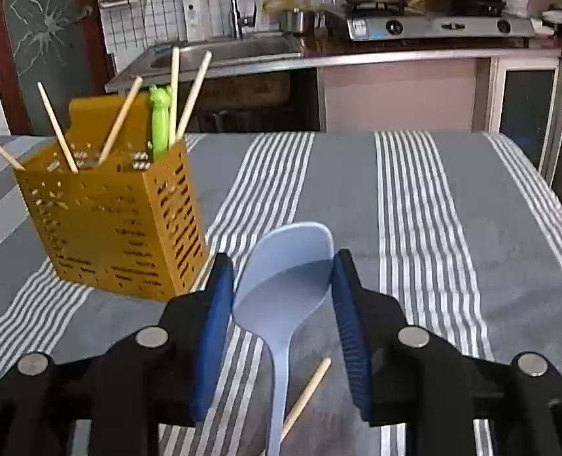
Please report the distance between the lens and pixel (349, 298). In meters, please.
~0.100 meters.
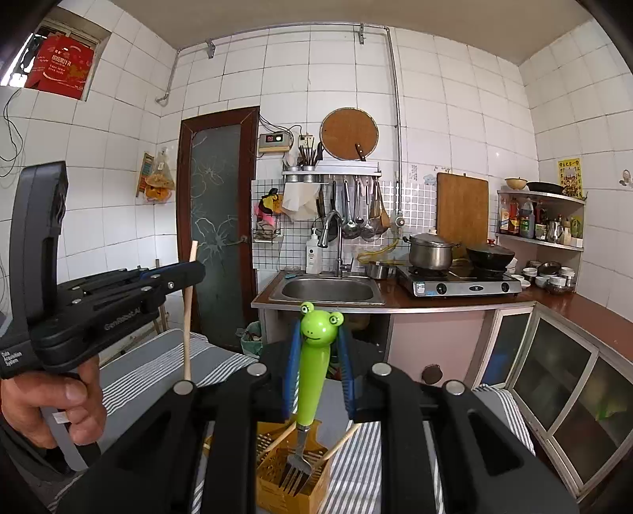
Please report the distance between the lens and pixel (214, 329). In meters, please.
~1.776 meters.
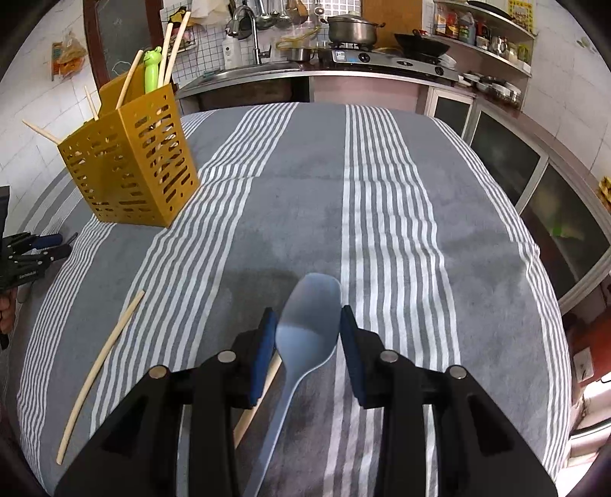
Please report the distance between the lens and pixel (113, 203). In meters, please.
~0.192 meters.
